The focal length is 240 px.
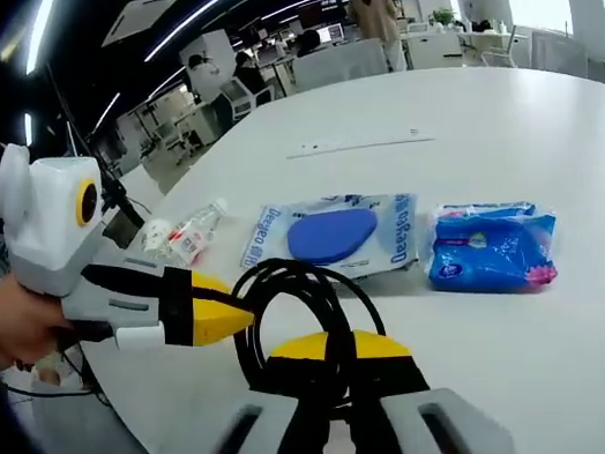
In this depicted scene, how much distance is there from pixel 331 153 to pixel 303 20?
10.651 feet

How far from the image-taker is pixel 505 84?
1.398ft

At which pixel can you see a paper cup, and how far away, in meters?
(158, 233), 0.399 meters

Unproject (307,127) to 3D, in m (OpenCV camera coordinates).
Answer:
(0.009, -0.255, 0.592)

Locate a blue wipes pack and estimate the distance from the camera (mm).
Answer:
(492, 247), 178 mm

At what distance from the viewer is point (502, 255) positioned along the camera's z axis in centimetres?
16.6

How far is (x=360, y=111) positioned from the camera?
21.64 inches

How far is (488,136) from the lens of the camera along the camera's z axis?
30.3 cm

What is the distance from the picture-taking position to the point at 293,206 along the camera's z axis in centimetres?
33.8

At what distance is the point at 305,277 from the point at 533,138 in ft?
1.45

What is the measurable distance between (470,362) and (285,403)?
16.5 cm

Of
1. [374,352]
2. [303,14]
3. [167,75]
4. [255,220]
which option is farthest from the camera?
[167,75]

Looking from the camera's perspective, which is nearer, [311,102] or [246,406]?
[246,406]

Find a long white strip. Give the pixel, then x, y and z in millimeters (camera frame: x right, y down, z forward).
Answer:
(368, 146), at (117, -146, 411)

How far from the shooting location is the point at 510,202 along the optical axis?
20.8cm

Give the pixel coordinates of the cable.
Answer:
(288, 288)

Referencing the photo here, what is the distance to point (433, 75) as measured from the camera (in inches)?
24.35

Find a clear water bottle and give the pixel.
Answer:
[192, 236]

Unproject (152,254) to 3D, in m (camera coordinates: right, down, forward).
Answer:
(-0.266, 0.049, 0.370)

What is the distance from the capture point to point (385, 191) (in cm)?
31.1

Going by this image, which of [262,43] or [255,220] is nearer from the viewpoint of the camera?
[255,220]

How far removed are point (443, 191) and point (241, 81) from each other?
9.724 ft

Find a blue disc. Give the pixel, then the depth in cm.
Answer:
(334, 233), 26.7 cm
